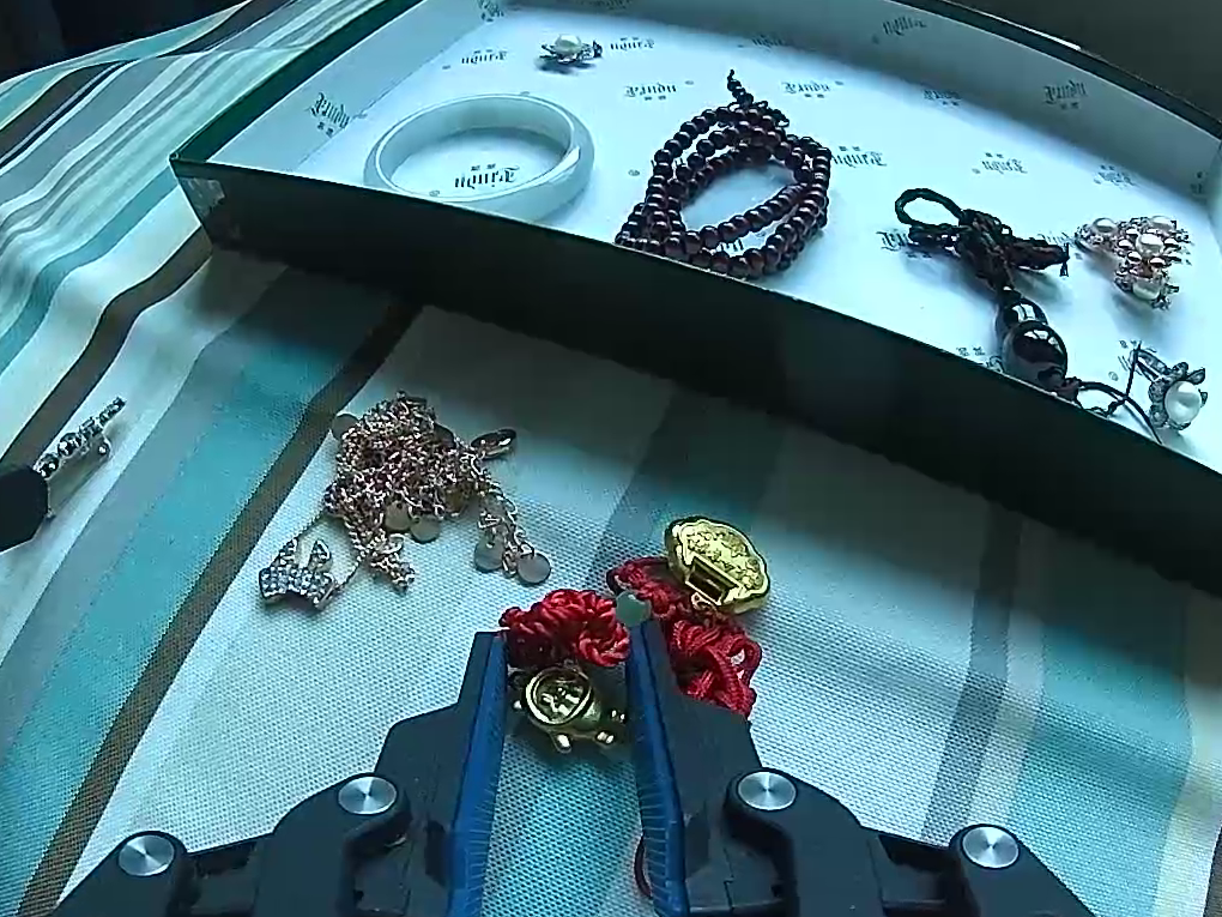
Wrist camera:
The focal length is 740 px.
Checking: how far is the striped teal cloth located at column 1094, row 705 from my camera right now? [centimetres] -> The striped teal cloth located at column 1094, row 705 sits about 11.4 cm away.
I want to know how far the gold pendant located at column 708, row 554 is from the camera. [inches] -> I'd say 5.0 in.
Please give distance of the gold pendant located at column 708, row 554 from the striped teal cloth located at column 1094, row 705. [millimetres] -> Close to 88 mm.
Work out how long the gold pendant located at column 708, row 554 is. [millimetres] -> Maybe 21 mm.
